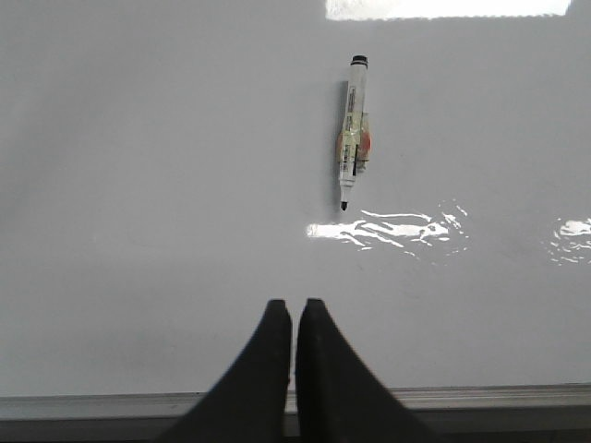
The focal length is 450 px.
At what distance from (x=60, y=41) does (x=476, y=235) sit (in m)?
0.417

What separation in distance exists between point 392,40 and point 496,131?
12.8 cm

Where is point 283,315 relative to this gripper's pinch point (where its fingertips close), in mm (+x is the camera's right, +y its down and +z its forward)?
(-2, -8, -15)

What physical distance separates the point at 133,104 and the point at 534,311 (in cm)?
40.3

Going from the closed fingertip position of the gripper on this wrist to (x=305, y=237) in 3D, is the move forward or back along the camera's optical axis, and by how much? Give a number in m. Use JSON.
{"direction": "forward", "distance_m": 0.289}

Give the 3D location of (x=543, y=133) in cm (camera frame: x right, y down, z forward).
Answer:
(22.8, -6.4, 42.4)

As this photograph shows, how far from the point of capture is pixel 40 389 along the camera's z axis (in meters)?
0.382

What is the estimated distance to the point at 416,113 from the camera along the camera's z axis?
0.422 meters

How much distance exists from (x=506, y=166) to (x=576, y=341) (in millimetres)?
166

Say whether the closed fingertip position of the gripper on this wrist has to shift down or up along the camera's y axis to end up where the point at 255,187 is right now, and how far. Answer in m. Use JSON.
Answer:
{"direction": "up", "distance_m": 0.047}

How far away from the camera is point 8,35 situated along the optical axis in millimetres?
418

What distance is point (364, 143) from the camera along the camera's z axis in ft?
1.317

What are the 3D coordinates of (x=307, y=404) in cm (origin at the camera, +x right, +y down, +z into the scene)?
(0.2, 3.9, 8.8)

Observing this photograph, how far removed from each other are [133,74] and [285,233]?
20.1cm

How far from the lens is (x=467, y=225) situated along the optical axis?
0.413 metres

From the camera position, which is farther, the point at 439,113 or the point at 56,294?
the point at 439,113

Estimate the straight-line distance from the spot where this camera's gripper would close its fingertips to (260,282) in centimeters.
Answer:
28.7

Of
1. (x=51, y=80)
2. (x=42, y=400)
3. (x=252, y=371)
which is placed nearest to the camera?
(x=252, y=371)

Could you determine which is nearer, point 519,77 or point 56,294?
point 56,294

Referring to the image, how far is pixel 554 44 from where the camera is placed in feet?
1.419

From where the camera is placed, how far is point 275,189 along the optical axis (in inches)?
16.13

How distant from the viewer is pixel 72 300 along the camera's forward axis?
391mm

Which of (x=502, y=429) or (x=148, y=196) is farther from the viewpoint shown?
(x=502, y=429)

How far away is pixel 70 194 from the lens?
1.321ft

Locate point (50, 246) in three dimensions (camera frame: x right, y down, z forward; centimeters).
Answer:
(-21.2, 3.8, 39.6)

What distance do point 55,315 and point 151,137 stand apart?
0.172 meters

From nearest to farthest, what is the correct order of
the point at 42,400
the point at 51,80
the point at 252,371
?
the point at 252,371, the point at 42,400, the point at 51,80
